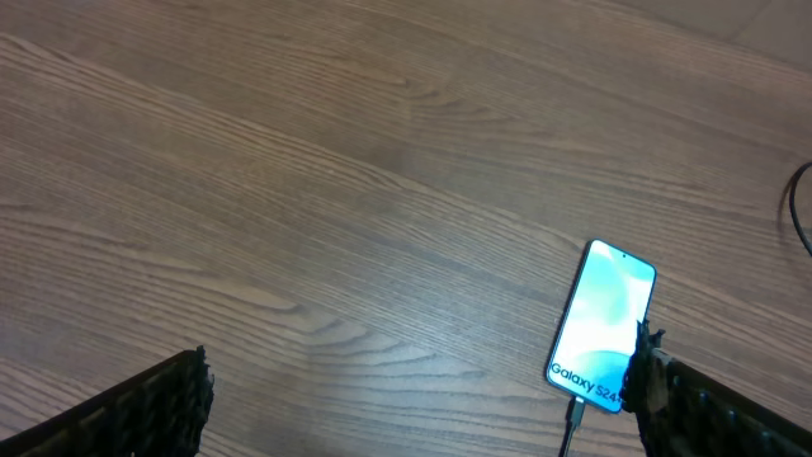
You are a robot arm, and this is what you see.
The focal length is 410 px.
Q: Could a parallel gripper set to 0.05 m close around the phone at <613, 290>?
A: no
